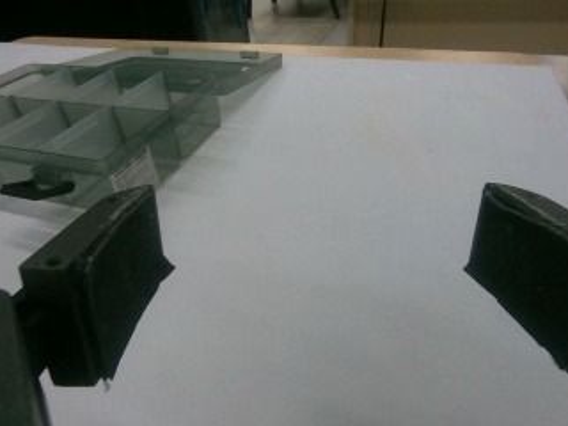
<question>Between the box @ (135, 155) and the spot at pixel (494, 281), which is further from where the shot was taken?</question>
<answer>box @ (135, 155)</answer>
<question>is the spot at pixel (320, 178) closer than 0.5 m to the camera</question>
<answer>Yes.</answer>
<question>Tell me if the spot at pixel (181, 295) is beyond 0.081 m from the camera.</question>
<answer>Yes.</answer>
